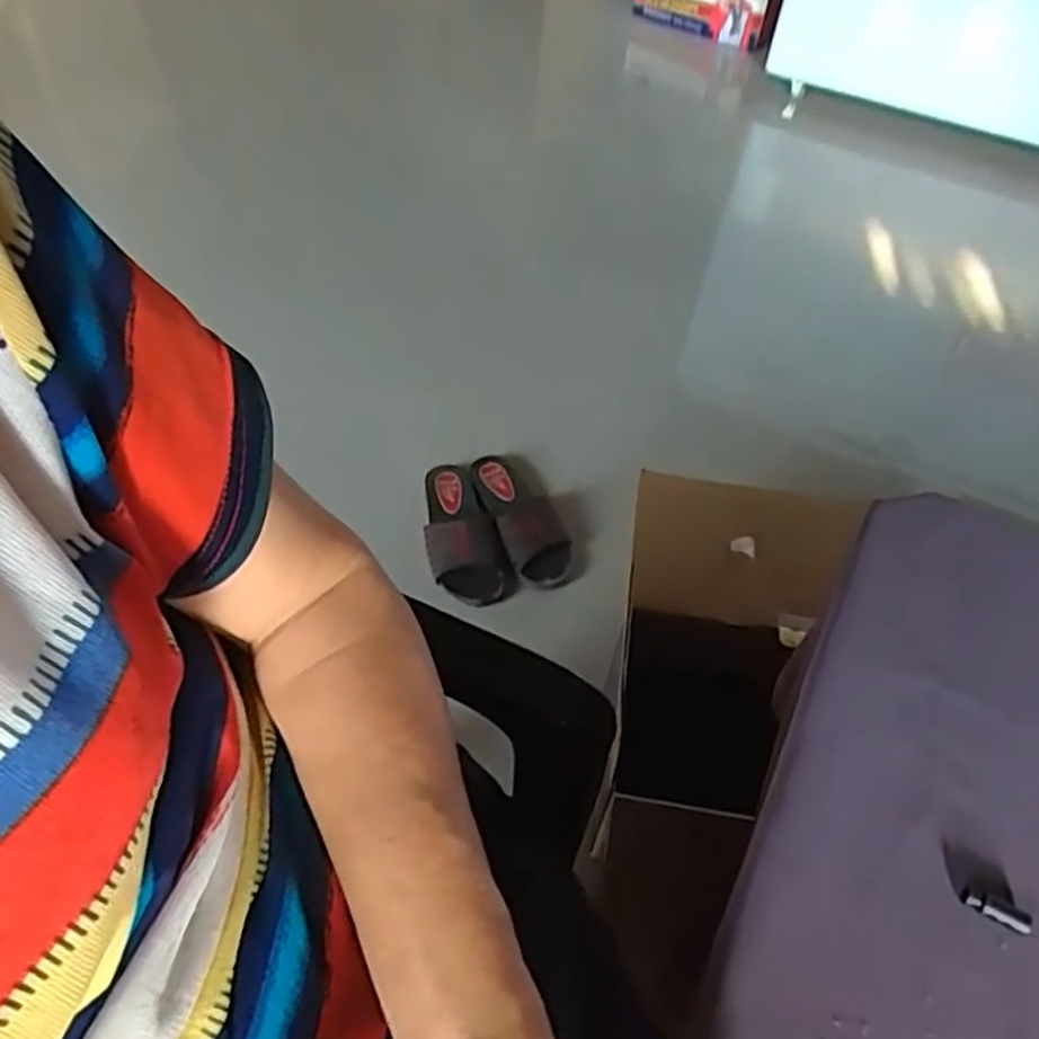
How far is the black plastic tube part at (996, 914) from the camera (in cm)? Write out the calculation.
Opposite edges: (962, 893), (1032, 928)
Real size parallel to the image plane ≈ 3.1 cm
Apparent size = √((1032 - 962)² + (928 - 893)²) = 78 px
Focal length ≈ 820 px
Distance from the camera = focal length × real size / apparent size = 820 × 3.1 / 78 = 32.6 cm
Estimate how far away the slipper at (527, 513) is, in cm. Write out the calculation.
Opposite edges: (492, 455), (555, 585)
Real size parallel to the image plane ≈ 19.0 cm
Apparent size = √((555 - 492)² + (585 - 455)²) = 144 px
Distance from the camera = focal length × real size / apparent size = 820 × 19.0 / 144 = 108.2 cm
